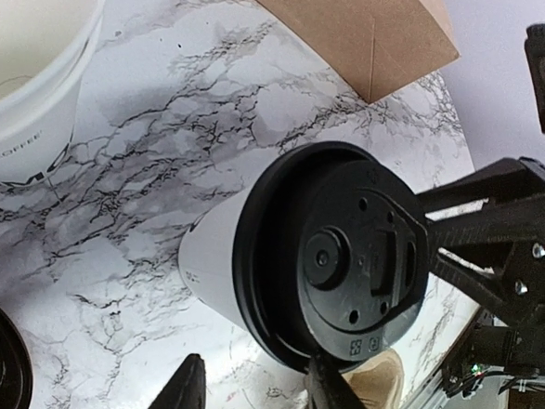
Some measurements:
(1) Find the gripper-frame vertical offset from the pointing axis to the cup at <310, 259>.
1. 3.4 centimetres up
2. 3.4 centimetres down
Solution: 1
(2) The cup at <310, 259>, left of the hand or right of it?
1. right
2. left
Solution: 1
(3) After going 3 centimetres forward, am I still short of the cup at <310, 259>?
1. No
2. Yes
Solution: 1
